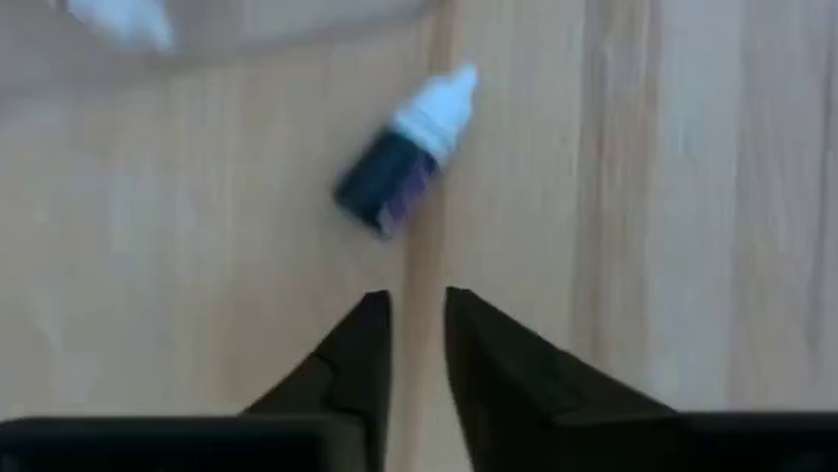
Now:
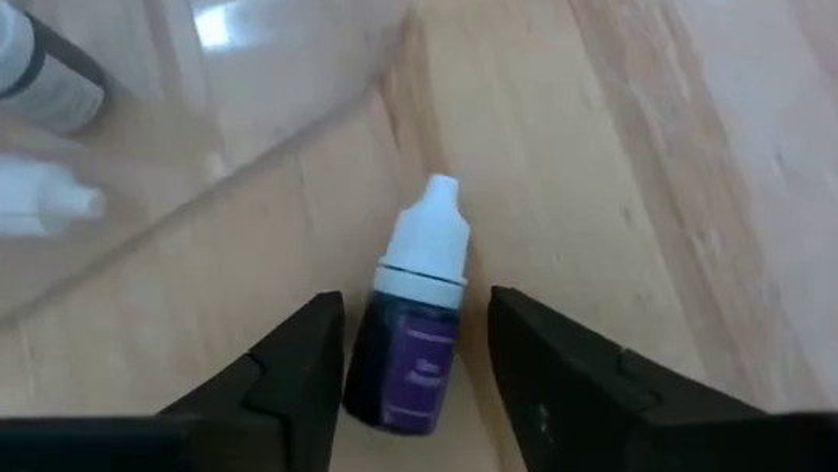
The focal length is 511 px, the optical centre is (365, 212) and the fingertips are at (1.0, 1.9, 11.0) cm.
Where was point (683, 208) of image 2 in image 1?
[606, 144]
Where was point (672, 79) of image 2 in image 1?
[637, 50]
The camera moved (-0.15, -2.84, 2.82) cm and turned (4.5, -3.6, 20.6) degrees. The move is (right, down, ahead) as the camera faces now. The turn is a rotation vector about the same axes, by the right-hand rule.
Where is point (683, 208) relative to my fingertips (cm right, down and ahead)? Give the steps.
Same point in image 1: (606, 144)
Lens distortion: small
With the camera's turn undone = (606, 144) rotated by (-4.5, 3.6, -20.6) degrees = (609, 95)
Disparity in y = 95 − 208 = -113 px
Pixels from centre = 95 − 212 = -117 px
Depth = (focal length × move down − pixels from centre × move ahead) ÷ disparity = (511 × (-2.84) − (-117) × 2.82) ÷ (-113) = (-1451.24 − (-329.94)) ÷ (-113) = -1121.3 ÷ (-113) = 9.9 cm
Right of the camera = (x − centre x) × depth ÷ focal length = (683 − 365) × 9.9 ÷ 511 = 6.2 cm
Down from the camera = (y − centre y) × depth ÷ focal length = (208 − 212) × 9.9 ÷ 511 = -0.1 cm
From the fingertips = (right, down, depth) − fingertips = (6.2, -0.1, 9.9) − (1.0, 1.9, 11.0) = (5.2, -2.0, -1.1) cm
Would the fingertips close on that exact spot? no
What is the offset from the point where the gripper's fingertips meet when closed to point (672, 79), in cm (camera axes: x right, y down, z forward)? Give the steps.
Same point in image 1: (637, 50)
Lens distortion: small
With the camera's turn undone = (637, 50) rotated by (-4.5, 3.6, -20.6) degrees = (602, -2)
Disparity in y = -2 − 79 = -81 px
Pixels from centre = -2 − 212 = -214 px
Depth = (focal length × move down − pixels from centre × move ahead) ÷ disparity = (511 × (-2.84) − (-214) × 2.82) ÷ (-81) = (-1451.24 − (-603.48)) ÷ (-81) = -847.76 ÷ (-81) = 10.5 cm
Right of the camera = (x − centre x) × depth ÷ focal length = (672 − 365) × 10.5 ÷ 511 = 6.3 cm
Down from the camera = (y − centre y) × depth ÷ focal length = (79 − 212) × 10.5 ÷ 511 = -2.7 cm
From the fingertips = (right, down, depth) − fingertips = (6.3, -2.7, 10.5) − (1.0, 1.9, 11.0) = (5.3, -4.6, -0.5) cm
Would the fingertips close on that exact spot? no
